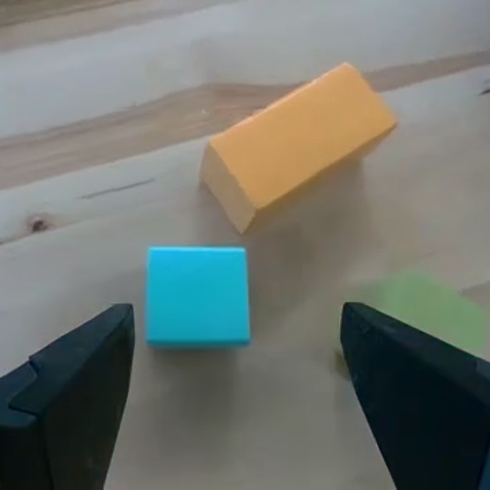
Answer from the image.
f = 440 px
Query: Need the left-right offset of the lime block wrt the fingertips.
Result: 2.3 inches to the right
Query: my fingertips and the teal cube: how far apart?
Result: 1.0 inches
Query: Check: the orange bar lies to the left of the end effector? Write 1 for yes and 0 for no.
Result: 0
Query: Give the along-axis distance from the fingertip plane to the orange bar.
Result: 2.1 inches
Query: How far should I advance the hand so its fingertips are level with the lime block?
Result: 1.0 inches
